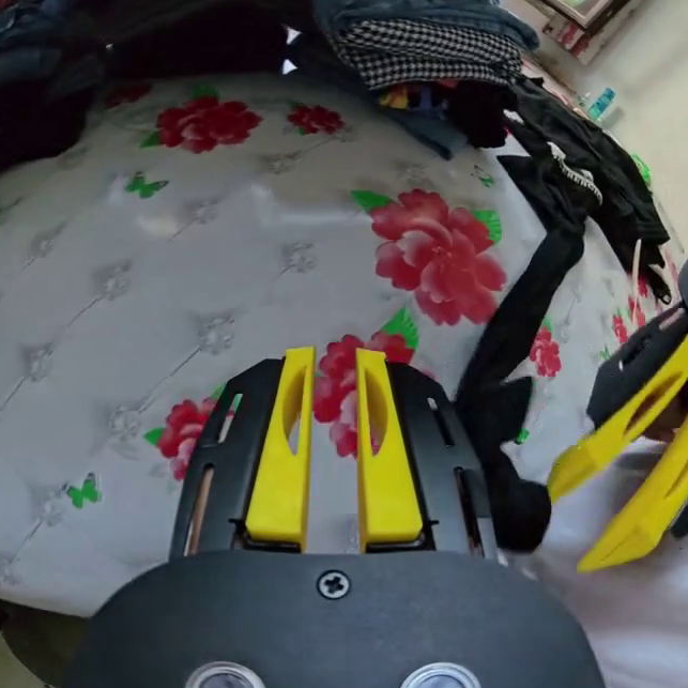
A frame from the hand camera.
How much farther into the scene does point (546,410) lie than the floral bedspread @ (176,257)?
roughly 6.6cm
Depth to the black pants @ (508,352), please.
roughly 31.2cm
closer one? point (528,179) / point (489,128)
point (489,128)
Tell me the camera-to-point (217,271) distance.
roughly 25.3cm
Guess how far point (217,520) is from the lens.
roughly 5.9cm
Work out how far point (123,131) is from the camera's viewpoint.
roughly 26.3cm
